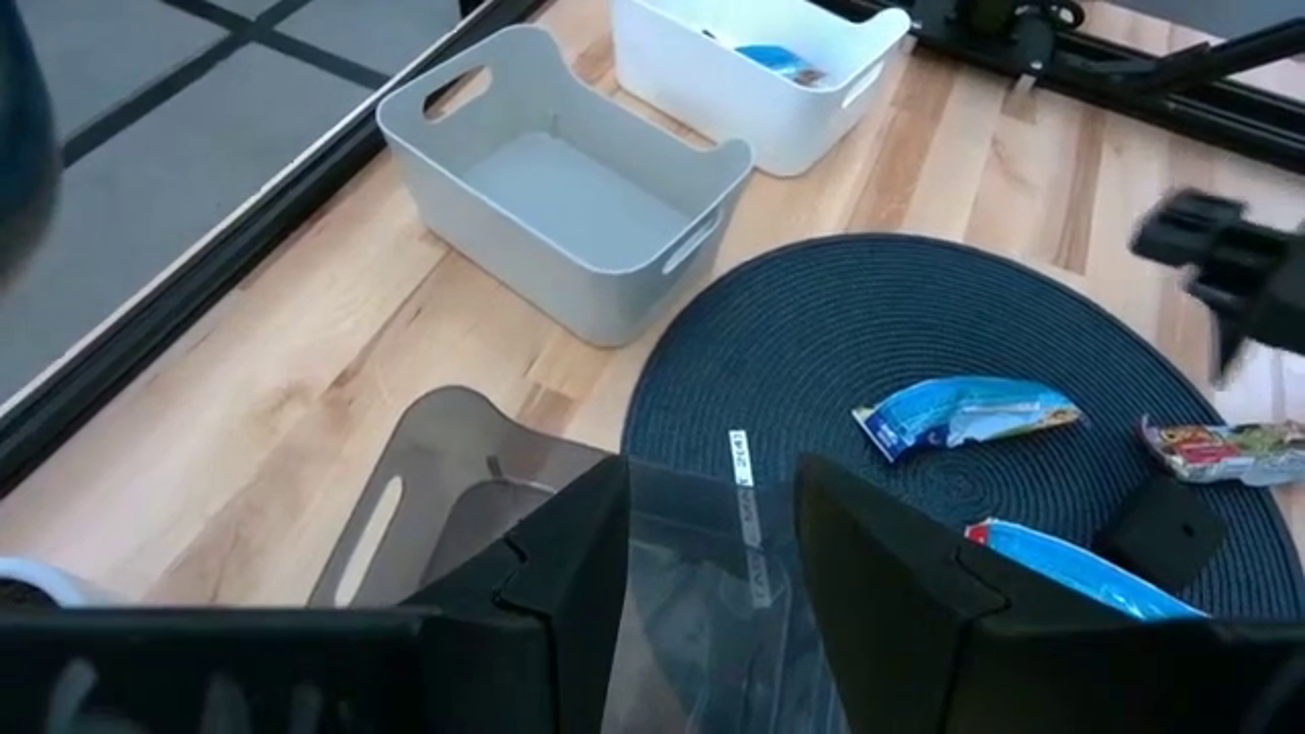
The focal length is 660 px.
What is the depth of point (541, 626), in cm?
5.7
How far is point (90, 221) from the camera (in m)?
1.454
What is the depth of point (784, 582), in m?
0.336
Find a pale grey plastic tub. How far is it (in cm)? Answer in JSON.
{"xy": [573, 196], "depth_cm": 46.1}
